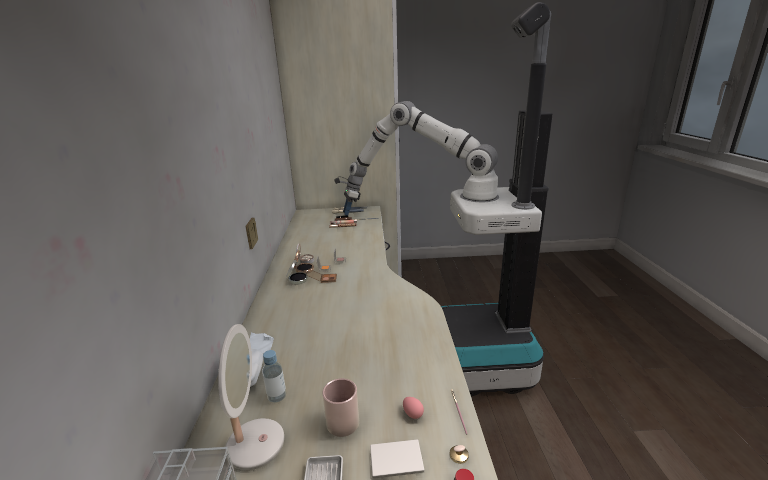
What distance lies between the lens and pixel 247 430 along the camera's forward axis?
846 millimetres

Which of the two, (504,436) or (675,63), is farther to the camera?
(675,63)

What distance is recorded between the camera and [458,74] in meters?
2.771

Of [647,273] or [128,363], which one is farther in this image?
[647,273]

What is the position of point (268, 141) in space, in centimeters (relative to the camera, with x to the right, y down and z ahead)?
(-48.5, -41.3, 167.7)

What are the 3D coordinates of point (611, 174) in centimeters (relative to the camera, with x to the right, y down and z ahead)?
(177.1, -51.0, 311.3)

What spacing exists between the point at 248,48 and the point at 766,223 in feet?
8.575

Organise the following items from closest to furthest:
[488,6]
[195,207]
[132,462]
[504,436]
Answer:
[132,462] < [195,207] < [504,436] < [488,6]

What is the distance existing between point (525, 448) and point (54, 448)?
5.395ft

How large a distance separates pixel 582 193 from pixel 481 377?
1995 millimetres

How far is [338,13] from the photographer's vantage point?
185.1 cm

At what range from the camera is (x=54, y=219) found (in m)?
0.523

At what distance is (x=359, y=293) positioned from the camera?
54.19 inches

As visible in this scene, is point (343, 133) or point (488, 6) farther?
point (488, 6)

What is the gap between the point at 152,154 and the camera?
0.769 metres

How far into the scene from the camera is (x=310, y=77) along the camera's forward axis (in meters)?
1.954

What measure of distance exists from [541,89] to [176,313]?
1.334 metres

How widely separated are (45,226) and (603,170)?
3.393 meters

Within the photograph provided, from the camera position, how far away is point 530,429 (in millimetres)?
1744

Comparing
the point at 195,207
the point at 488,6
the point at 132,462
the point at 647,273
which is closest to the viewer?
the point at 132,462

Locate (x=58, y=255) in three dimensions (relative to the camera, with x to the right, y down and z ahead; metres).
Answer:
(-0.429, 0.020, 0.527)

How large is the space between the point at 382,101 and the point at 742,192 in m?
2.025

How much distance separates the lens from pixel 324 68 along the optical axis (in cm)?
194.1
